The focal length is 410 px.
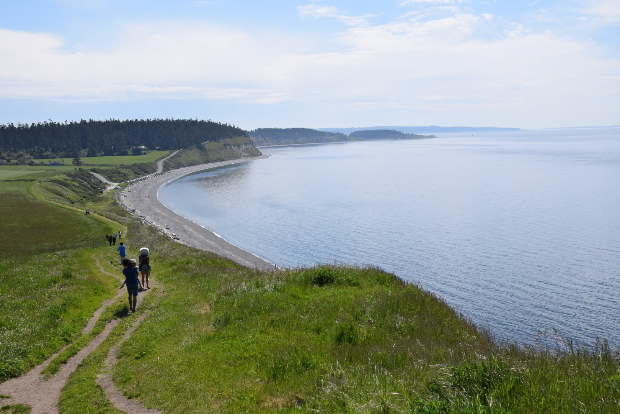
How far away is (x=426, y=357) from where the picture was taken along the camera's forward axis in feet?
30.8

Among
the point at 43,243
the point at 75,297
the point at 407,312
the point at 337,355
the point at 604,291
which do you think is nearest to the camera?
the point at 337,355

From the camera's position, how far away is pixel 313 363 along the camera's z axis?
9.55 metres

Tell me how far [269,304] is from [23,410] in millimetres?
7415

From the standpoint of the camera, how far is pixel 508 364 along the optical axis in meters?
7.64

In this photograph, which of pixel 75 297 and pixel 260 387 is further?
pixel 75 297

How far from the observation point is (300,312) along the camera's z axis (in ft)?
45.1

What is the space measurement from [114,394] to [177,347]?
2.61m

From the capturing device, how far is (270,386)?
28.8 feet

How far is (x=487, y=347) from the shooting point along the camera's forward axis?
10.4 meters

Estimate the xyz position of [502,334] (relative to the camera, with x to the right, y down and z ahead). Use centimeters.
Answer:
(1324, 877, 2839)

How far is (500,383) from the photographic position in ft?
23.6

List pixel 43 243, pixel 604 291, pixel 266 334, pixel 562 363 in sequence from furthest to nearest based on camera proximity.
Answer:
1. pixel 43 243
2. pixel 604 291
3. pixel 266 334
4. pixel 562 363

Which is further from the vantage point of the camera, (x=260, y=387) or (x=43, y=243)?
(x=43, y=243)

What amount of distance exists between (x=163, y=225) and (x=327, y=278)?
60.9 metres

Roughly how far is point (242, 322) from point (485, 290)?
30927 millimetres

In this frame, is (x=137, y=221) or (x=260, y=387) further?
(x=137, y=221)

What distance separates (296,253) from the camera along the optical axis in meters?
54.8

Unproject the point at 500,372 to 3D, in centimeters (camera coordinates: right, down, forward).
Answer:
(342, 295, 741)

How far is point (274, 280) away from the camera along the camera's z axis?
18.6 m

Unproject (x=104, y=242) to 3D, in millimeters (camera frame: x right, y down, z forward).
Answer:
(-21081, 3674, 42438)

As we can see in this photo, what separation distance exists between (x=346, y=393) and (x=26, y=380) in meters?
8.51

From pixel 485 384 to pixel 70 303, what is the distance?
15.8m
